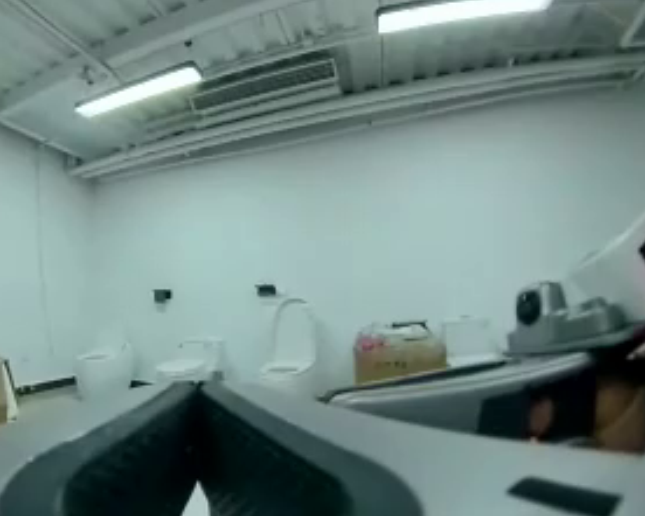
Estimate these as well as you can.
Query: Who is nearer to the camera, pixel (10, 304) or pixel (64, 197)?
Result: pixel (10, 304)
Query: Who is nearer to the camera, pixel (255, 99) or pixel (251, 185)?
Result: pixel (255, 99)
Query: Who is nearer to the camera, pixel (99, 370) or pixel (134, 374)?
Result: pixel (99, 370)
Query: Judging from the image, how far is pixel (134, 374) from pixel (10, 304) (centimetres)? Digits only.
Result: 148
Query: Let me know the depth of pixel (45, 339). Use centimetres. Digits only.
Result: 288
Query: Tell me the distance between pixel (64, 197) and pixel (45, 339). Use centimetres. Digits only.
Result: 166
